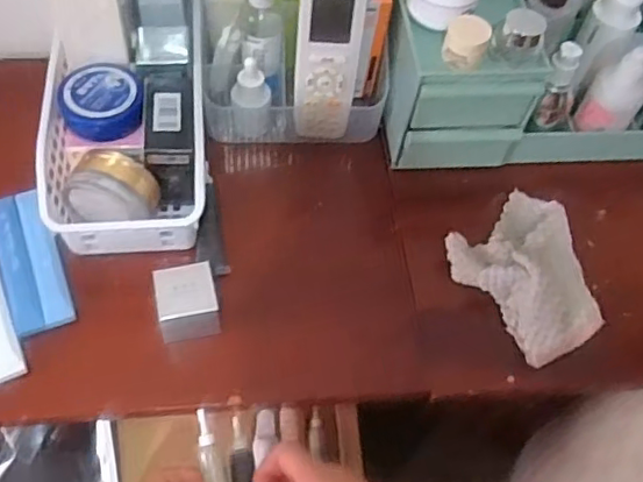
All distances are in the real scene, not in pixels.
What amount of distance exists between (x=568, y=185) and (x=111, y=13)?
1.635 ft

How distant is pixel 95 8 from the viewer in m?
0.493

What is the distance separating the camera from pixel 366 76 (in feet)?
2.029

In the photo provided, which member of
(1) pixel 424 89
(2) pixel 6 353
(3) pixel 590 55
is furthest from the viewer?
(3) pixel 590 55

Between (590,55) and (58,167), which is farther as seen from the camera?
(590,55)

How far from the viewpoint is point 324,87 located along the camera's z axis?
1.866 feet

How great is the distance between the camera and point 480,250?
546 mm

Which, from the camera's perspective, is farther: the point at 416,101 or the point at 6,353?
the point at 416,101

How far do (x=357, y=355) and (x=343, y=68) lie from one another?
23.7 cm

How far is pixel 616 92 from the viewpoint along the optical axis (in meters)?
0.572

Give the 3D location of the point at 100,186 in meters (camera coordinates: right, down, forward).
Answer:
(-0.167, -0.041, 0.492)

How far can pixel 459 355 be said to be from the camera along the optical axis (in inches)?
20.27

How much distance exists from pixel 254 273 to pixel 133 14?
0.244 meters

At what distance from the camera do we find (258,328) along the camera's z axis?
51.9 centimetres

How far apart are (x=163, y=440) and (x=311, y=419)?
0.422 feet

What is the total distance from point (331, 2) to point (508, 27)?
0.136 metres

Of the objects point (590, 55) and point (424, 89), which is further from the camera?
point (590, 55)

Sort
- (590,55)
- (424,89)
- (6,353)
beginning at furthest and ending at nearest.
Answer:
(590,55), (424,89), (6,353)

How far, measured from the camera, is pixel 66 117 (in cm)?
51.1

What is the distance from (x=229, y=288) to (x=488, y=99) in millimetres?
261

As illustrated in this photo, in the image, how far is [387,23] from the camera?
23.02 inches

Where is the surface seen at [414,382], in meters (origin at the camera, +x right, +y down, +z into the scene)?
(0.070, 0.107, 0.507)

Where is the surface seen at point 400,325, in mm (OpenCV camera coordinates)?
(61, 66, 523)
